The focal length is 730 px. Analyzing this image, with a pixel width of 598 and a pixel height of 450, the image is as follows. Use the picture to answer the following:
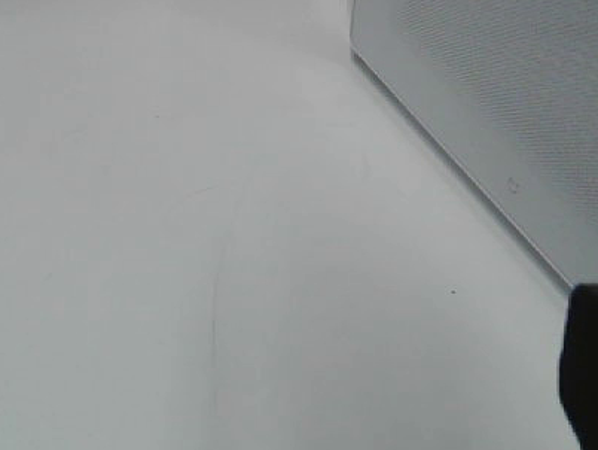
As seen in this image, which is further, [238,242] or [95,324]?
[238,242]

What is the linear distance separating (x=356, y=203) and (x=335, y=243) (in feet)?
0.112

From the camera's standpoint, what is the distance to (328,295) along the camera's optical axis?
0.421 metres

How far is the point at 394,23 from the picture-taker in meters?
0.474

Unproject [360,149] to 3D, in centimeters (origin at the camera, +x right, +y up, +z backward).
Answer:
(4.1, 5.0, -49.0)

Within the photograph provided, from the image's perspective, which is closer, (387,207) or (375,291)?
(375,291)

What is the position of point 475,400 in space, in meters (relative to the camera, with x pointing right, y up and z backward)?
(0.090, -0.089, -0.386)

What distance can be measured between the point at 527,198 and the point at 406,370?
0.388 ft

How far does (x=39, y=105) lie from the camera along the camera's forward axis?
20.11 inches

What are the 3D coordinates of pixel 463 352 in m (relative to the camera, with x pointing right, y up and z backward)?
(0.088, -0.068, -0.402)

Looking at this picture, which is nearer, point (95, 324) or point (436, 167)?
point (95, 324)

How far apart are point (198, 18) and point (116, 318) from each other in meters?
0.269

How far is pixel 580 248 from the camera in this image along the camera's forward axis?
1.289 ft

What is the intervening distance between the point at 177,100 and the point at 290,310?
7.39 inches

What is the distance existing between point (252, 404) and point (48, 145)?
0.231m

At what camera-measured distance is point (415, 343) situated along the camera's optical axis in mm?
404

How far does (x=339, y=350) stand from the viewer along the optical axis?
401 mm

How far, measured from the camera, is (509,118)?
0.404m

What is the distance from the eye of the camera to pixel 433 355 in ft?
1.313

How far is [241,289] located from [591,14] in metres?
0.229

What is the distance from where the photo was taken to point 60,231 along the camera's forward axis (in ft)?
1.458

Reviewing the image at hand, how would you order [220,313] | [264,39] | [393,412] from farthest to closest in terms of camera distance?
[264,39] → [220,313] → [393,412]

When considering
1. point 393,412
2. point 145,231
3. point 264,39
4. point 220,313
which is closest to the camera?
point 393,412
